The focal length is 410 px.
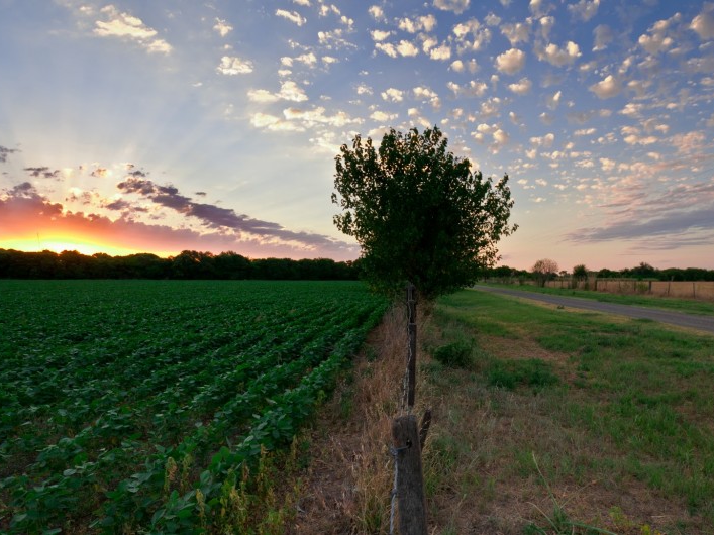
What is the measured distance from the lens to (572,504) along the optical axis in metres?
4.39

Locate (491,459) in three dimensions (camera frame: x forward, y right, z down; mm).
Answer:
(5508, 1908, 2698)

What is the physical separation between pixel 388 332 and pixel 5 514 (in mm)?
11395

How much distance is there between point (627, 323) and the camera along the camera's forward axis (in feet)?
59.9

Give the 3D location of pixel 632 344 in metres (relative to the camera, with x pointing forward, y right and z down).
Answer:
(13.42, 9.93, 2.77)

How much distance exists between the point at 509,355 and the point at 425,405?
7253 mm

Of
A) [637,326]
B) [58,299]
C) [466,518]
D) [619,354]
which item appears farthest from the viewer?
[58,299]

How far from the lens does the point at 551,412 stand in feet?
24.9

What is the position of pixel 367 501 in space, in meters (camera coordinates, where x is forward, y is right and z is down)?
(4.22, 0.13, 2.41)

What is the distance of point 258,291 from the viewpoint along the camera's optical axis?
5666 centimetres

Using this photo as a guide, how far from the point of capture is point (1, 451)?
605cm

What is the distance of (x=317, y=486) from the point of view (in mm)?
5325

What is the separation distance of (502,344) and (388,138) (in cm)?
899

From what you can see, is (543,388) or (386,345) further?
(386,345)

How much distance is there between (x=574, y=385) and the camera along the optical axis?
9.50 metres

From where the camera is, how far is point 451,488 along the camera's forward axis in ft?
15.9

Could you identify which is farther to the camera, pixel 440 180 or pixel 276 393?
pixel 440 180

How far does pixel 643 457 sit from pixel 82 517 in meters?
7.48

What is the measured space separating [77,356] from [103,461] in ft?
29.3

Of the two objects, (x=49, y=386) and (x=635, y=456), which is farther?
(x=49, y=386)

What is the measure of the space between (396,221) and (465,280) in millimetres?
3658

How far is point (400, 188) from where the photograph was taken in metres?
12.4

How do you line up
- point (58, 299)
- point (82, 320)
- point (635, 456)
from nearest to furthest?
1. point (635, 456)
2. point (82, 320)
3. point (58, 299)
